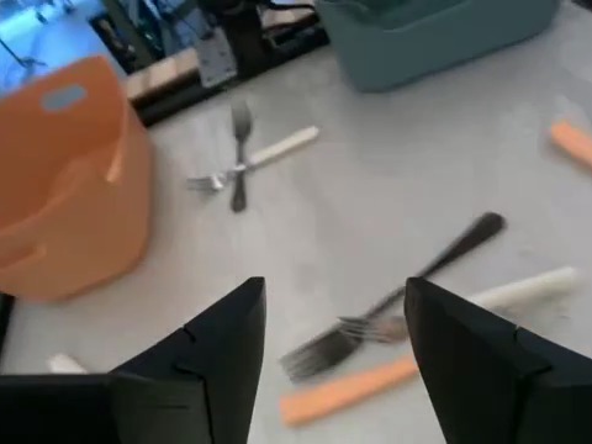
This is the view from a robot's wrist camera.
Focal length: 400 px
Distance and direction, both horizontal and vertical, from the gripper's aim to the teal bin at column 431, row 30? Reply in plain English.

Move the gripper 0.124 m right and 0.105 m up.

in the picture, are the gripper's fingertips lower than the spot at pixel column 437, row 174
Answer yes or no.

Yes.

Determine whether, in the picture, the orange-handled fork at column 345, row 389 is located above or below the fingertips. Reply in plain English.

In the picture, the orange-handled fork at column 345, row 389 is below the fingertips.

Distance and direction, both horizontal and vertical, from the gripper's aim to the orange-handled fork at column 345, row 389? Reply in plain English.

Move the gripper 0.023 m right and 0.145 m down.

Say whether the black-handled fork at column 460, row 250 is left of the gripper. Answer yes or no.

No

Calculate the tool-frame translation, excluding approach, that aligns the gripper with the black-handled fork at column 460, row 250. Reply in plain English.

The alignment correction needed for the black-handled fork at column 460, row 250 in the end effector's frame is 0.121 m right and 0.074 m down.

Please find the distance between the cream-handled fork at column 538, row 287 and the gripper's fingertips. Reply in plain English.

My estimate: 0.240 m.

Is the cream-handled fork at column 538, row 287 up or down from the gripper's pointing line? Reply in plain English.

To aim directly at the cream-handled fork at column 538, row 287, the end effector must shift, in its own frame, down.

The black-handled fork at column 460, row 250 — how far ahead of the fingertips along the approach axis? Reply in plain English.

0.201 m.

